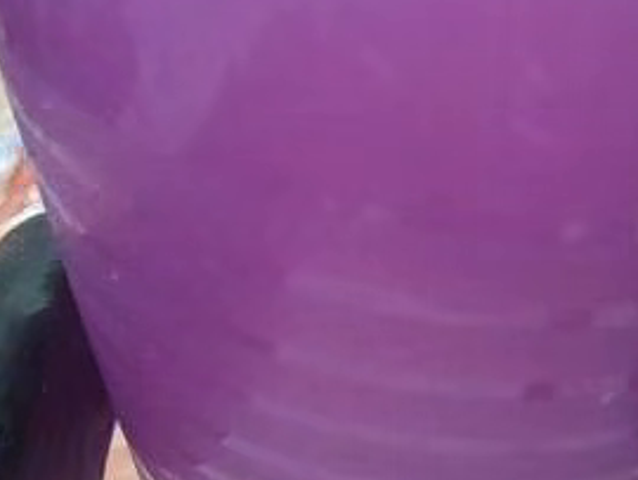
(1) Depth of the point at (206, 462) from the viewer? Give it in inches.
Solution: 3.0
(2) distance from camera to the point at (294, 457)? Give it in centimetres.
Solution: 6.8
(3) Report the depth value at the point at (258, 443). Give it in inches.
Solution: 2.7
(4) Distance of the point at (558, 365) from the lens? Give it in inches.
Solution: 2.3
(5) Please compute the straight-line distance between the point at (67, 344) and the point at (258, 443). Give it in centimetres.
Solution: 1.8
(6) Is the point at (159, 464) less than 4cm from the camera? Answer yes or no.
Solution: no
